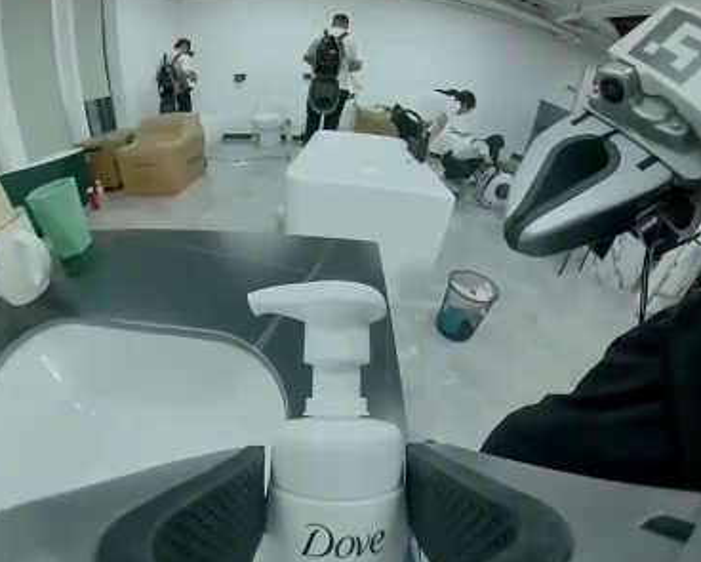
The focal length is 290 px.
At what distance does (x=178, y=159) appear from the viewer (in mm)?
2341

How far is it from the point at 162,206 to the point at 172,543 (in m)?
2.748

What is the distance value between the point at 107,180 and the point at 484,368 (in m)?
3.521

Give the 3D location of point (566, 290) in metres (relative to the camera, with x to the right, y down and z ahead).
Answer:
(1.543, 0.044, 1.816)

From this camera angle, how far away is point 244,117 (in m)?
3.941

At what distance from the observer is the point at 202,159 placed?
2841 mm

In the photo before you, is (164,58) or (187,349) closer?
(187,349)

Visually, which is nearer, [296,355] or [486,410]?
[296,355]

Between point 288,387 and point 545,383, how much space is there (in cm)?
139.8

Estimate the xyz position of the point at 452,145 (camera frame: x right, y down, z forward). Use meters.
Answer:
(1.037, -1.378, 2.754)

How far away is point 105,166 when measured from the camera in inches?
87.34

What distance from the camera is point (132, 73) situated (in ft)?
9.169

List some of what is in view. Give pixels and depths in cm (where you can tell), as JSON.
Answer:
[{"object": "green cup", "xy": [60, 216]}, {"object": "sink", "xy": [96, 412], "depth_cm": 20.3}, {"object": "white pump bottle", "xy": [328, 479], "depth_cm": 7.2}]

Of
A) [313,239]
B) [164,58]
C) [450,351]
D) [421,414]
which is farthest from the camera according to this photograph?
[164,58]

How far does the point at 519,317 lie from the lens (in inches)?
59.07

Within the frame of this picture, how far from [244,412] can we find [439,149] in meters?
3.174

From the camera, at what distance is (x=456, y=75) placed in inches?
135.70

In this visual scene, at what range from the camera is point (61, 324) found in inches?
8.30
